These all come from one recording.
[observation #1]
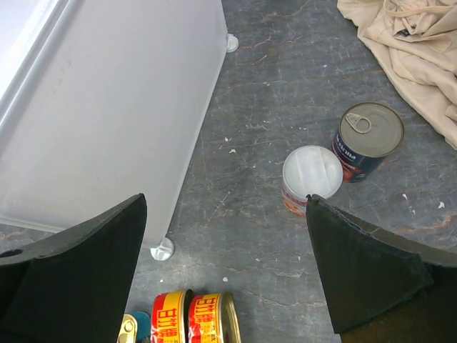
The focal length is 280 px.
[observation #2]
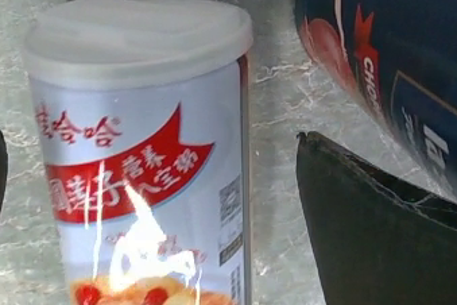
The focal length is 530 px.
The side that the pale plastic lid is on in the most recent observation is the left.
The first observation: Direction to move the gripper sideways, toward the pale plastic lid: right.
